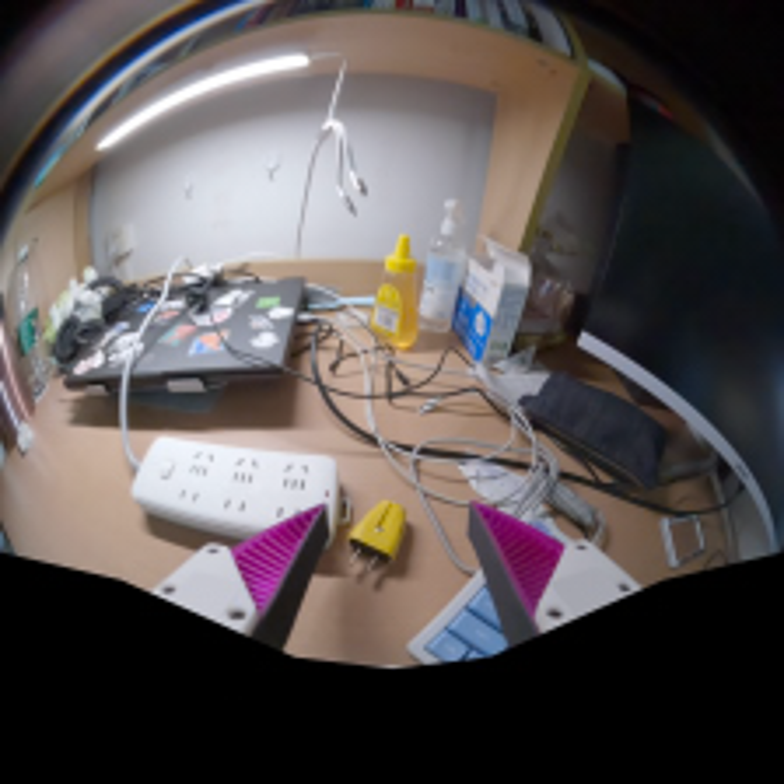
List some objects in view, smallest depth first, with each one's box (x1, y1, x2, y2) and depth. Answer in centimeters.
blue and white keyboard: [406, 570, 508, 665], 13.6 cm
yellow plug: [350, 500, 406, 570], 19.3 cm
white power strip: [133, 438, 340, 546], 19.5 cm
black fabric pouch: [518, 371, 665, 490], 25.8 cm
white cable: [336, 326, 560, 574], 27.4 cm
black laptop: [63, 276, 304, 392], 31.0 cm
blue and white box: [452, 238, 532, 364], 35.0 cm
yellow glue bottle: [371, 234, 420, 350], 38.5 cm
clear pump bottle: [420, 200, 466, 332], 39.5 cm

